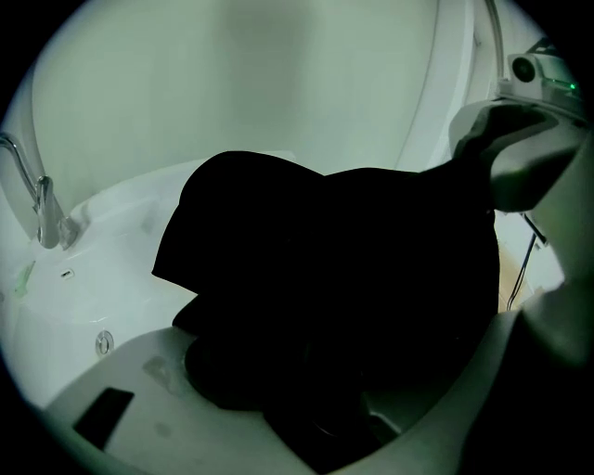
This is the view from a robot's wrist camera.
Hey, which is nearer the camera, the spot at pixel column 176, row 173 or the spot at pixel column 415, row 153?
The spot at pixel column 176, row 173.
Hey, which is nearer the camera, the spot at pixel column 330, row 117 or the spot at pixel column 209, row 136?
The spot at pixel column 209, row 136.
Hey, which is nearer the camera, the spot at pixel column 233, row 136 or the spot at pixel column 372, row 119?
The spot at pixel column 233, row 136.
In the actual world, the spot at pixel column 330, row 117 is how far from the spot at pixel column 415, row 153? Round it.
60 centimetres.
Between the spot at pixel column 209, row 136 and the spot at pixel column 332, row 130, how far is it? Round it.
39 centimetres.
How far does the camera sit from the spot at pixel column 332, row 130? Round it.
41 centimetres.
Please compute the straight-line distance between the spot at pixel column 233, row 136 and the spot at pixel column 372, row 119. Round it.
54 centimetres.
